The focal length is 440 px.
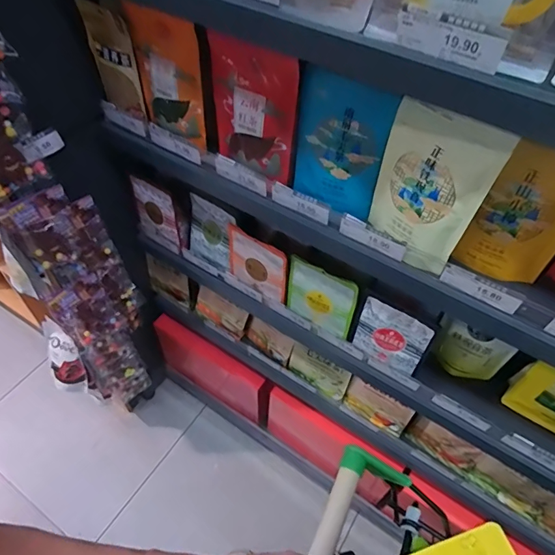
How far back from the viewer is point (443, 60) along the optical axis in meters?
0.425

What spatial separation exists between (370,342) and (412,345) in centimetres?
8.0

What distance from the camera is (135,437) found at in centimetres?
148.6

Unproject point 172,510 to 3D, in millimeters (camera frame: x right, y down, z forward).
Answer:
(-334, 744, 1400)

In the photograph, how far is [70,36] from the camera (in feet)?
2.756

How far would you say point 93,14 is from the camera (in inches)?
27.56

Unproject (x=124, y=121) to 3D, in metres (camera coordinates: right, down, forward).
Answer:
(-0.271, -0.277, 0.778)

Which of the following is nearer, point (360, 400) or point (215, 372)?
point (360, 400)

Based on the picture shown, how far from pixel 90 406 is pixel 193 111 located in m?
1.203

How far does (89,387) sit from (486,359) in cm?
100.4

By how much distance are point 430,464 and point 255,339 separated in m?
0.499

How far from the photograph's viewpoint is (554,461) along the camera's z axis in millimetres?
723

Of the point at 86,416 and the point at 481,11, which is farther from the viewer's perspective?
the point at 86,416

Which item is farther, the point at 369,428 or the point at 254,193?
the point at 369,428

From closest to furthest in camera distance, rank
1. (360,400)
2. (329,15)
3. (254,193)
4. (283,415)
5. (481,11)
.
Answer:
1. (481,11)
2. (329,15)
3. (254,193)
4. (360,400)
5. (283,415)

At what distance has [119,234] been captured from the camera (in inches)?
41.53

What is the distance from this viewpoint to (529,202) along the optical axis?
1.716 ft

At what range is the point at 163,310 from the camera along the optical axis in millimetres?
1278

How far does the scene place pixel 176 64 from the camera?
0.658m

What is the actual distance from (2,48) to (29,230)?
332 millimetres

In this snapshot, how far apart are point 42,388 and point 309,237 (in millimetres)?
1255

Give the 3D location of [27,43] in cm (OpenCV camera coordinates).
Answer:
(-44.5, -41.5, 77.9)

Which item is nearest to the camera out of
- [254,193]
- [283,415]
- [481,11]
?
[481,11]
